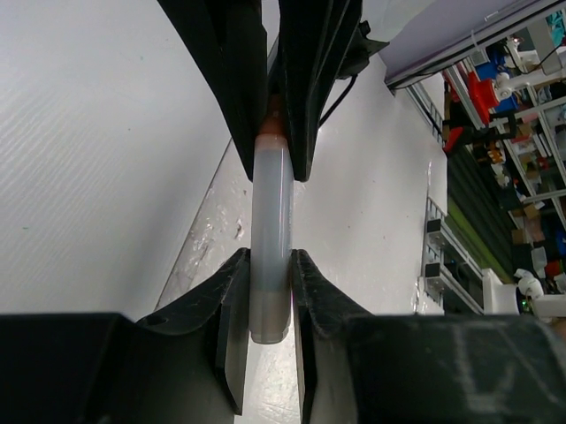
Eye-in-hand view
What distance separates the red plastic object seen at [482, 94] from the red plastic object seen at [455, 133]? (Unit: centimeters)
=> 52.9 cm
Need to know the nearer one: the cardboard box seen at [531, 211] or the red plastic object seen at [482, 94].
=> the red plastic object
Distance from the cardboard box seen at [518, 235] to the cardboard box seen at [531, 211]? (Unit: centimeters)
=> 39.2 cm
